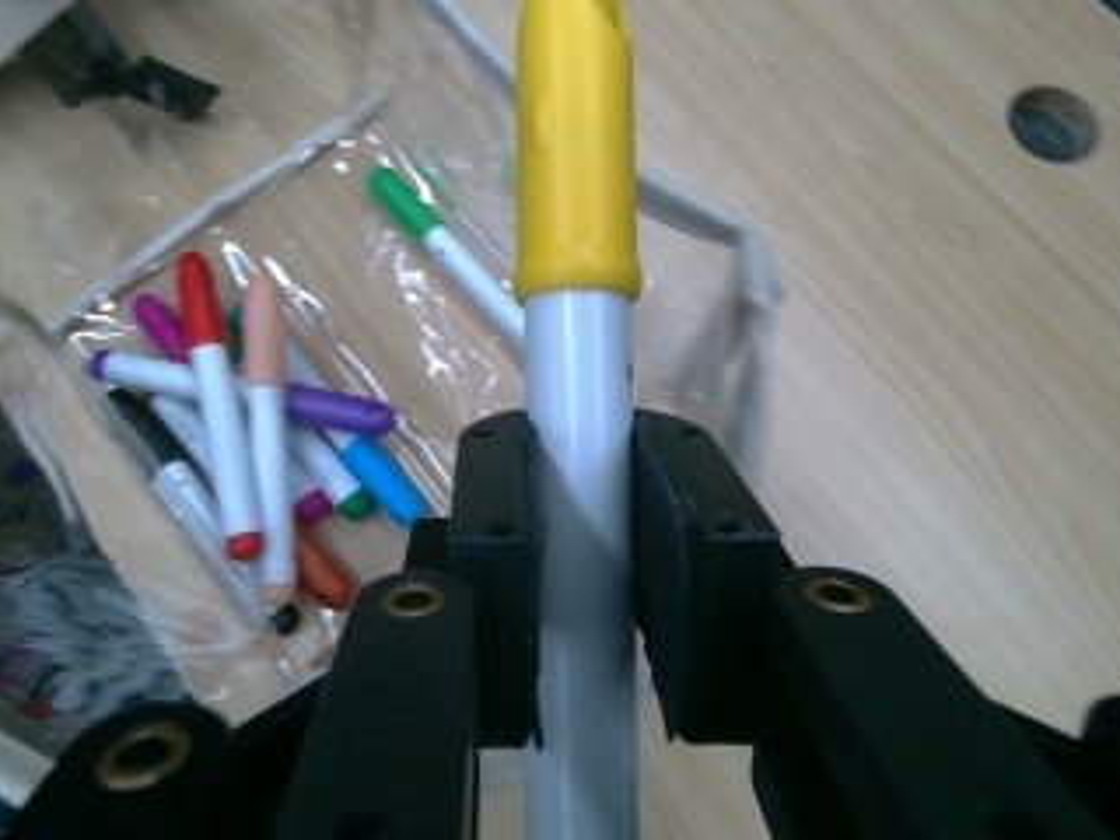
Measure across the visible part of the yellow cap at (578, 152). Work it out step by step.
Real size ≈ 1.8 cm
Edges: (519, 152), (635, 152)
Size in pixels = 635 − 519 = 116 px
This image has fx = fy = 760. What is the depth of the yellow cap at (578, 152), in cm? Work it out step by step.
Depth = focal length × real size ÷ size in pixels = 760 × 1.8 ÷ 116 = 11.8 cm
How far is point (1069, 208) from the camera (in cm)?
39.4
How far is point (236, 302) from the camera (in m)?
0.364
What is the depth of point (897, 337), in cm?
37.0
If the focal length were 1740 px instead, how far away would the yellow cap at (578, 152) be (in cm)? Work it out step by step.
Depth = focal length × real size ÷ size in pixels = 1740 × 1.8 ÷ 116 = 27.0 cm
